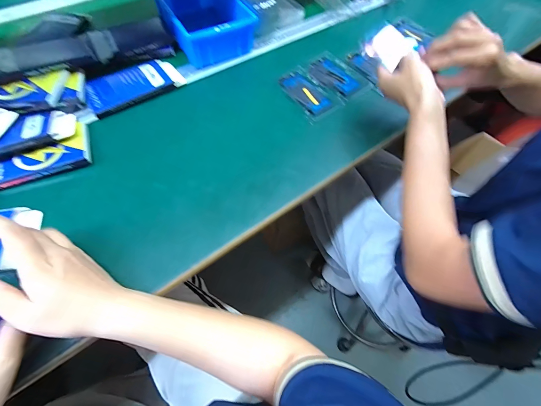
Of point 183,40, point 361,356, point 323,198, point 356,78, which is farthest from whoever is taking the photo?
point 361,356

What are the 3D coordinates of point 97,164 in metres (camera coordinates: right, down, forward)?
(-0.246, -0.055, 0.376)

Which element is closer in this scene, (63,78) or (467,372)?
(63,78)

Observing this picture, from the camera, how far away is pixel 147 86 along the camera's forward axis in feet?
1.423

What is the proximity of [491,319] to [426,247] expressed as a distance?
0.265m

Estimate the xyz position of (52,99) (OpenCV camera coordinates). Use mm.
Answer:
(-311, -148, 377)

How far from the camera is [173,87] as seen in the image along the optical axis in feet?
1.468

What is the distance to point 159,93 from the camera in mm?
439

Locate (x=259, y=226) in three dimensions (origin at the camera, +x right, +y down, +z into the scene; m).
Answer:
(-0.015, 0.032, 0.356)

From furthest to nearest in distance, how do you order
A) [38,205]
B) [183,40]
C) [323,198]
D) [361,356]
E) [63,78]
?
1. [361,356]
2. [323,198]
3. [183,40]
4. [63,78]
5. [38,205]

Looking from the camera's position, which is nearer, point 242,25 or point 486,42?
point 486,42

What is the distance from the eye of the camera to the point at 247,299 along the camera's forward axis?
950 millimetres

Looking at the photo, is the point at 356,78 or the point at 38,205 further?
the point at 356,78

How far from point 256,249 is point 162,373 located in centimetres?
55.7

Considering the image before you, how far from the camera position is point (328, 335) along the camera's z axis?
902 mm

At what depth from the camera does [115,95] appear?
1.383 feet

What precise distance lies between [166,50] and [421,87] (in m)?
0.435

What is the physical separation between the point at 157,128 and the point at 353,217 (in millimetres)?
443

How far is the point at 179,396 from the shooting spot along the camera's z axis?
41.9cm

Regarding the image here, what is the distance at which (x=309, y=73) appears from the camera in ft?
1.619

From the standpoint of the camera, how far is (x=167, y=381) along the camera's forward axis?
429 millimetres

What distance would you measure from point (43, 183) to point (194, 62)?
1.003 ft

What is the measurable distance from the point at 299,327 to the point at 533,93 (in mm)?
849
